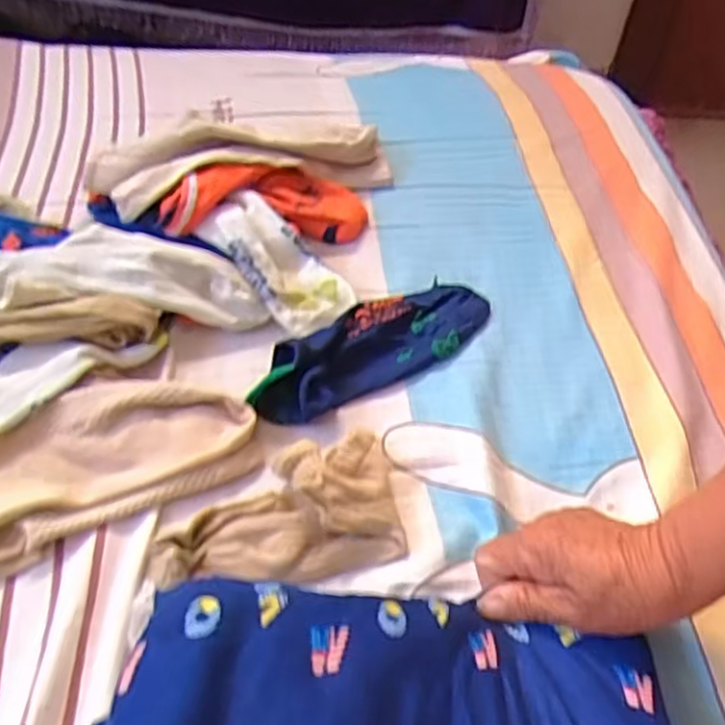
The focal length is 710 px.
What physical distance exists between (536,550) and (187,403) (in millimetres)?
215

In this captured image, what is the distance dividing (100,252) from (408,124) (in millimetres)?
319

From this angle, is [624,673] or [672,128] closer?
[624,673]

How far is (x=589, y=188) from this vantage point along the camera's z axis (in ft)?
2.054

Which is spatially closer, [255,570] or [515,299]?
[255,570]

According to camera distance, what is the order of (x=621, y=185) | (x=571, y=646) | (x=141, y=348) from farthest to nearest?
(x=621, y=185)
(x=141, y=348)
(x=571, y=646)

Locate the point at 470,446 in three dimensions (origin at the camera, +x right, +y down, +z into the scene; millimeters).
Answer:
(66, 52, 438)

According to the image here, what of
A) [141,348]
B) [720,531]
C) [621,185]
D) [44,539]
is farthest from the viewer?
[621,185]

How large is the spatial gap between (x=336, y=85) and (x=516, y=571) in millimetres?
521

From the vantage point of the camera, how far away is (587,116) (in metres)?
0.695

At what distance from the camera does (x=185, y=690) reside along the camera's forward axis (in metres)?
0.262

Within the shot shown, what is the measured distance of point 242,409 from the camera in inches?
16.98

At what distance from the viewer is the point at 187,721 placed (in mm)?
252

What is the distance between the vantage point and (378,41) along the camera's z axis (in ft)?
3.149

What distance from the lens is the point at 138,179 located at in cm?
51.8

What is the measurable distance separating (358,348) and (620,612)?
226 mm

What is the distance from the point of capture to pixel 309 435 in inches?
17.58

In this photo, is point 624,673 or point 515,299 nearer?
point 624,673

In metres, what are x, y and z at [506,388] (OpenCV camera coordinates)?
(0.096, 0.018, 0.478)

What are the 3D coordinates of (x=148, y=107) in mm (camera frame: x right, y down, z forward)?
(-205, -245, 684)

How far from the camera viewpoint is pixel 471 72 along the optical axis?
73.2 centimetres

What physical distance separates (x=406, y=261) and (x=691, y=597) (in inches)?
12.49

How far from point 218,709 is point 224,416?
0.641 ft
